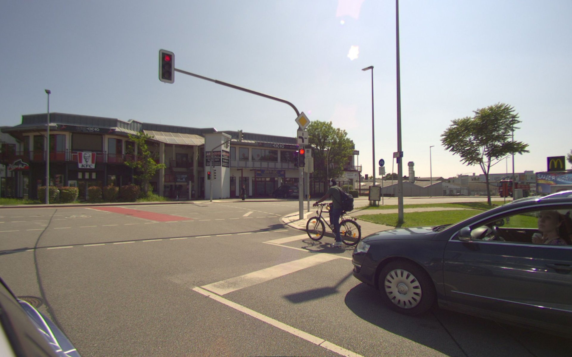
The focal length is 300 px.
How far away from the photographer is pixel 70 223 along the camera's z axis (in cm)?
1150

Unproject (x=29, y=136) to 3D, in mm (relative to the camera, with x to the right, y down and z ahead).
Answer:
(-26018, -4153, 30747)

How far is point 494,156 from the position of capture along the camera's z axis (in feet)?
87.0

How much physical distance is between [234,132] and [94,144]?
16217mm

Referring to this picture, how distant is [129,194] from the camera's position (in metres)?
28.0

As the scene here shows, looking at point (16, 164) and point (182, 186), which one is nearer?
point (16, 164)

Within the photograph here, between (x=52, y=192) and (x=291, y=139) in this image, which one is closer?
(x=52, y=192)

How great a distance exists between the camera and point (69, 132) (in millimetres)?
29839

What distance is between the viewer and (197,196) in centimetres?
3727

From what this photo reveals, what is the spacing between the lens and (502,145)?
26.0 m

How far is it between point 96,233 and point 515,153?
106 ft

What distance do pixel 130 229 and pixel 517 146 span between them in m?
30.7

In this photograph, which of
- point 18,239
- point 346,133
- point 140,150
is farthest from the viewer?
point 346,133

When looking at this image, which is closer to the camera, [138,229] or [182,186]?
[138,229]

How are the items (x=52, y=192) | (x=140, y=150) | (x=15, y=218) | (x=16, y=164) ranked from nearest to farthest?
(x=15, y=218) < (x=52, y=192) < (x=16, y=164) < (x=140, y=150)

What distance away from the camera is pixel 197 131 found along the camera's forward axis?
40.7 metres

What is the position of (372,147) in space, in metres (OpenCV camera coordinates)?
(5.91, -1.92, 19.27)

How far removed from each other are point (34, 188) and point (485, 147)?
143 feet

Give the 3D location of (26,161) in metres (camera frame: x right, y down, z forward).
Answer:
(-24.45, -1.45, 28.45)

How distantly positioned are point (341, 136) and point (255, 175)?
43.7 ft

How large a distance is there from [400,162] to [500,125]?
2382 centimetres

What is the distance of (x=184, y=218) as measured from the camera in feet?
44.5

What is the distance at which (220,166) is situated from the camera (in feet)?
116
